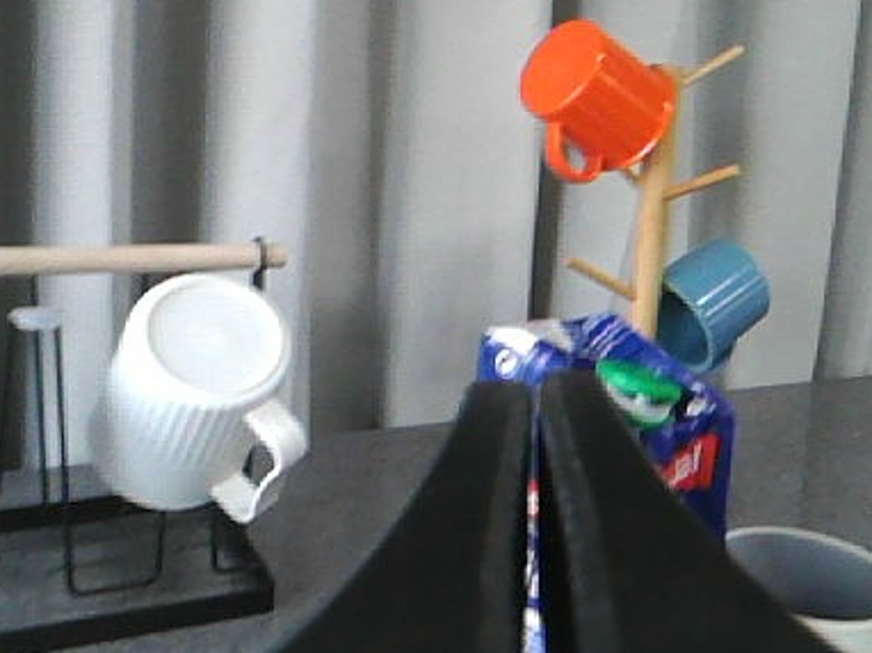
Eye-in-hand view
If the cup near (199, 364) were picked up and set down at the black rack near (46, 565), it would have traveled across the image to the left.
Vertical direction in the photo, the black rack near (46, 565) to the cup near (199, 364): up.
